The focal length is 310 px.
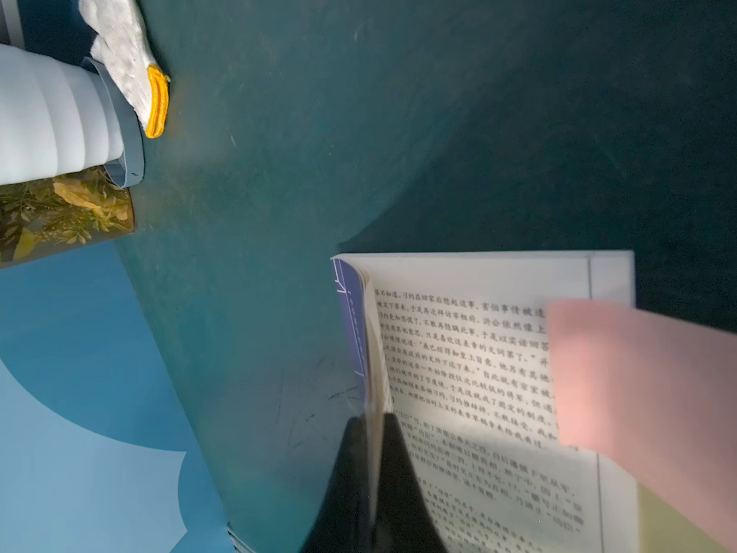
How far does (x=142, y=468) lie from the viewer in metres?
0.591

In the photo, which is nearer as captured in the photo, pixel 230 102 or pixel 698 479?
pixel 698 479

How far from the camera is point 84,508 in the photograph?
0.539m

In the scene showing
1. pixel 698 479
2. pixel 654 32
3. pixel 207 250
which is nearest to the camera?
pixel 654 32

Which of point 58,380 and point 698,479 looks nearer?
point 698,479

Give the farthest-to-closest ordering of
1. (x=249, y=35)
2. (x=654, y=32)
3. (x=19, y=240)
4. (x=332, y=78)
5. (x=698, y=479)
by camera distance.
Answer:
(x=19, y=240)
(x=249, y=35)
(x=332, y=78)
(x=698, y=479)
(x=654, y=32)

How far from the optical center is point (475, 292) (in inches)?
5.16

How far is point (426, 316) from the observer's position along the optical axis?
15.0cm

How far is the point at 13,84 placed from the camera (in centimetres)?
26.4

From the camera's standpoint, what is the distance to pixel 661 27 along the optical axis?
0.262 ft

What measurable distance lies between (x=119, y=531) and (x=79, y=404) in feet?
0.735

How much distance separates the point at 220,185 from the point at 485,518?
0.891ft

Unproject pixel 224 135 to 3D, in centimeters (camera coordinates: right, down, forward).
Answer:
(-10.8, -9.9, 22.5)

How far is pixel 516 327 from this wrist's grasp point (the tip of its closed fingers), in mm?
70

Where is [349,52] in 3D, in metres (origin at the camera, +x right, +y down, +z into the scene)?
(-0.009, -0.096, 0.139)

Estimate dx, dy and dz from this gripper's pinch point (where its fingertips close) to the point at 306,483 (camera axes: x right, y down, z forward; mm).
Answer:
(-63, 139, 209)

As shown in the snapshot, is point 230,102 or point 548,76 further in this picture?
point 230,102

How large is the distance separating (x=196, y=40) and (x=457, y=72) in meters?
0.207

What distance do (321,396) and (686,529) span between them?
0.628ft

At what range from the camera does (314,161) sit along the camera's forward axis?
17.2 cm

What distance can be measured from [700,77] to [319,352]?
210 mm

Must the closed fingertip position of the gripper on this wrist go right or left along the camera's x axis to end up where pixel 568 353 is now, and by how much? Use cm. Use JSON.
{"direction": "right", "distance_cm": 7.1}

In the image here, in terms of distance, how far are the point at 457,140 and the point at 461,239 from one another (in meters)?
0.036

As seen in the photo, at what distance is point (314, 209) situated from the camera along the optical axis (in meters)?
0.183

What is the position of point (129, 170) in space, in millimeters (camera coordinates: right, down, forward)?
(-278, -115, 346)

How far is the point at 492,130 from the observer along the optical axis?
11.1cm

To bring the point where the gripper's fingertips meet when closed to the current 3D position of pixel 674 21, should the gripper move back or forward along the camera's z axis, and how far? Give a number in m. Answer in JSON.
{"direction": "back", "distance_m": 0.018}
